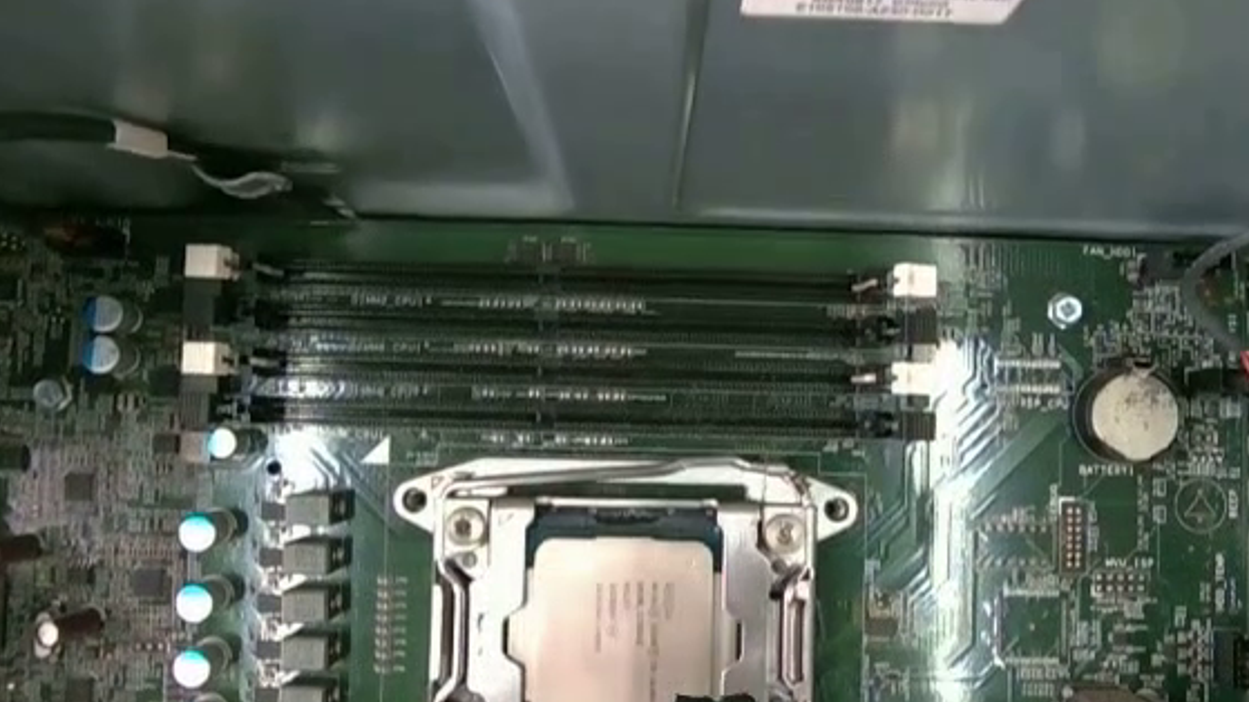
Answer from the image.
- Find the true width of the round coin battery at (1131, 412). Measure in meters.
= 0.024
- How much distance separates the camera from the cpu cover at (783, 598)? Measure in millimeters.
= 192
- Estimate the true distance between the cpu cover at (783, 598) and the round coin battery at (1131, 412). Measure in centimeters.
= 8.8
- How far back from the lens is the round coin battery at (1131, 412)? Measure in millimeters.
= 196
